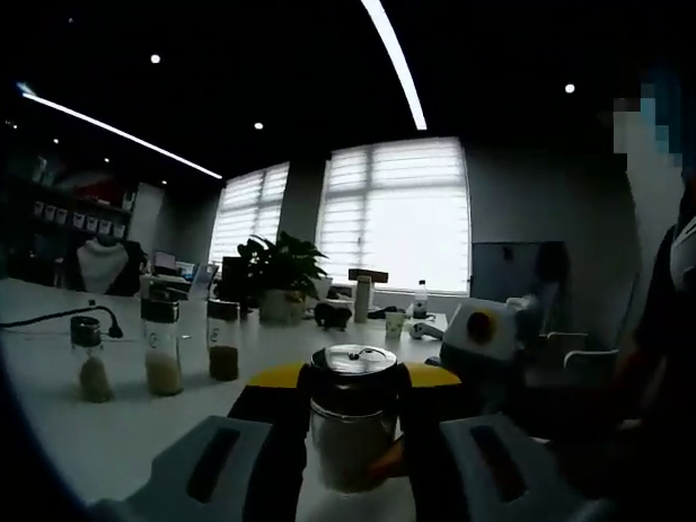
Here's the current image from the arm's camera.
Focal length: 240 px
**The spot at [429, 186] and the spot at [294, 325]: which of them is farther from the lens?**
the spot at [429, 186]

**What is the distance between the spot at [294, 325] and the spot at [246, 336], measured point to point?**
302mm

**what is distance of the spot at [419, 236] to the camera**
2316mm

**How far is the spot at [507, 149] from the spot at [415, 378]?**
2758mm

**How much is the distance from the spot at [419, 236] to the spot at [429, 186]?**
563mm

**What's the distance from my viewpoint to the spot at [415, 378]?**
85mm

